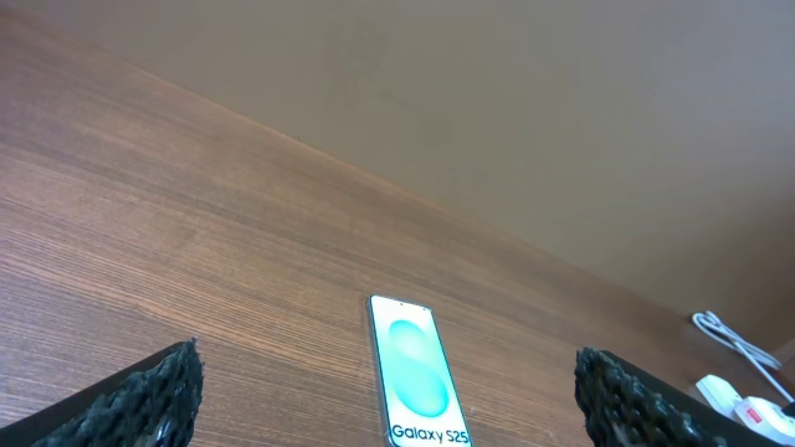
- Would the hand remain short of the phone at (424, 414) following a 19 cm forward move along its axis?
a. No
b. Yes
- a. No
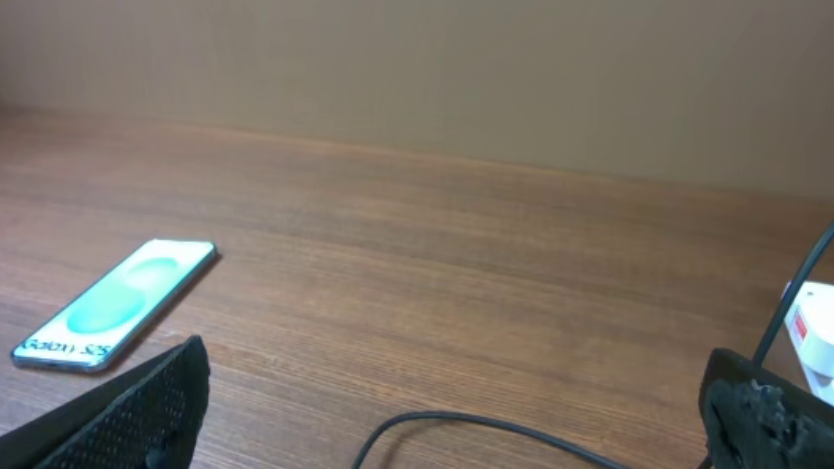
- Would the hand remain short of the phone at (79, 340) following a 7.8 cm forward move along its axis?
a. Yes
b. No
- a. Yes
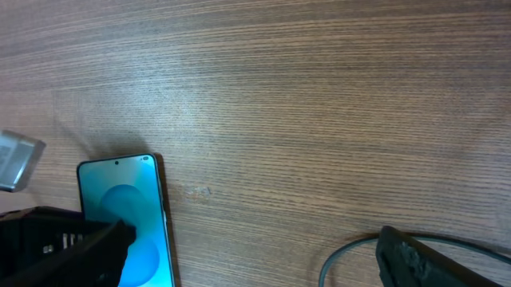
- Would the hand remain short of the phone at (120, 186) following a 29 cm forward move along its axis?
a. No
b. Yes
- a. No
